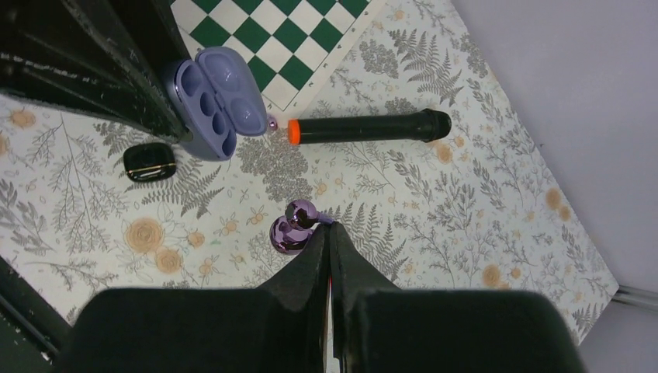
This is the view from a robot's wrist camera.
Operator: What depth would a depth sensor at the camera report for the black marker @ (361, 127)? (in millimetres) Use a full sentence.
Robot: The black marker @ (361, 127) sits 456mm from the camera.
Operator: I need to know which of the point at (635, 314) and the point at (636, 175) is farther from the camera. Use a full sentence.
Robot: In this photo, of the point at (635, 314) and the point at (636, 175), the more distant one is the point at (635, 314).
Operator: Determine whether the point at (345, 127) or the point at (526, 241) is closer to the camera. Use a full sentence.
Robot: Between the point at (345, 127) and the point at (526, 241), the lens is nearest to the point at (345, 127).
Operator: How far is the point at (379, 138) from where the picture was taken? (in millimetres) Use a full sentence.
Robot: From the viewpoint of this photo, the point at (379, 138) is 476mm away.
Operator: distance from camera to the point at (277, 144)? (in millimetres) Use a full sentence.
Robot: Relative to the camera, the point at (277, 144) sits at a depth of 450mm.
